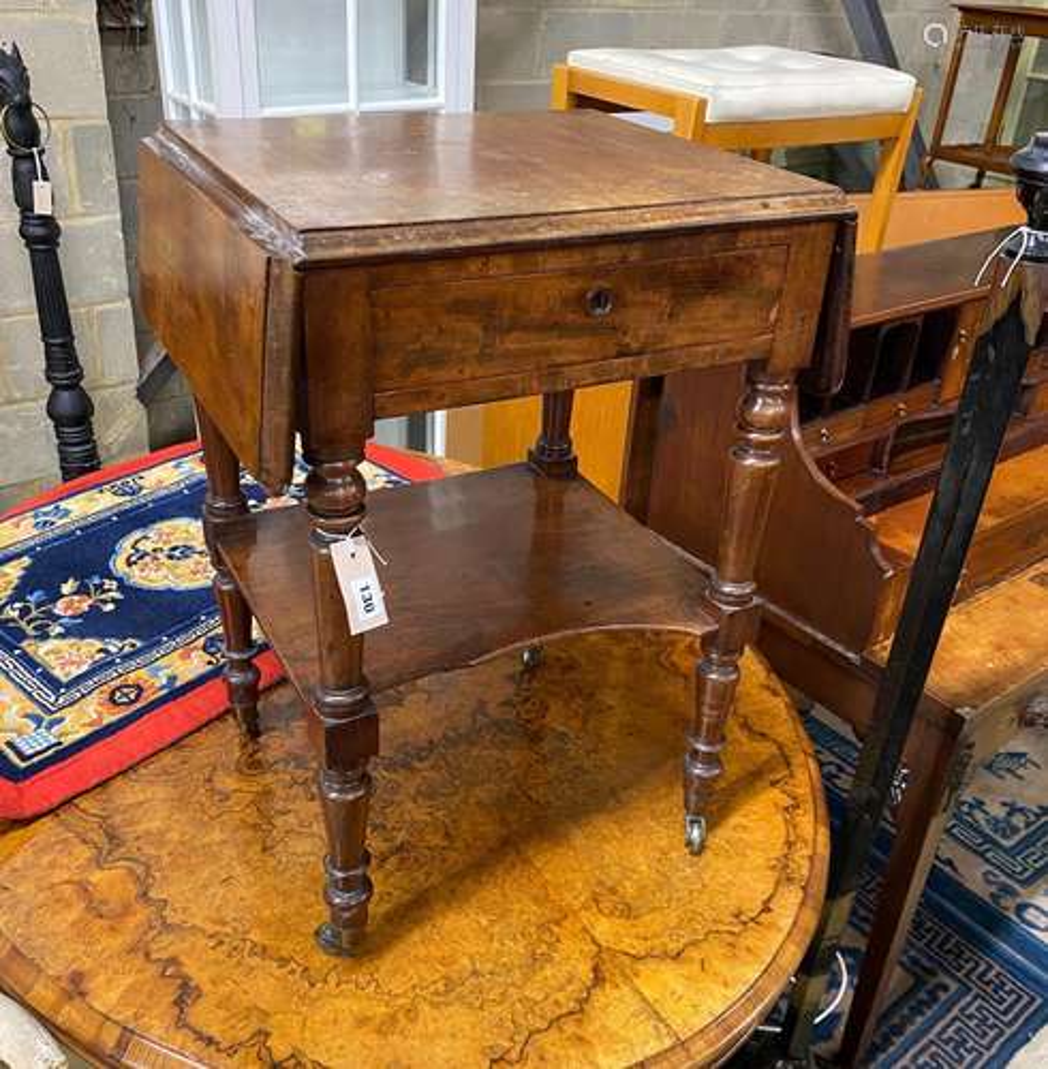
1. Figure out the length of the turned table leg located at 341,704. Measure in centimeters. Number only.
42.1
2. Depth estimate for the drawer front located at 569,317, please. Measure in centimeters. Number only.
135.3
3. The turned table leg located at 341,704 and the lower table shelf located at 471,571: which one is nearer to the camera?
turned table leg
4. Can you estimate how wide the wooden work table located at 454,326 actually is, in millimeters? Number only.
579
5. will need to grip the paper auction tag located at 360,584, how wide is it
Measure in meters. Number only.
0.030
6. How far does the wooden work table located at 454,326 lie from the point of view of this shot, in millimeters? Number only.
1306
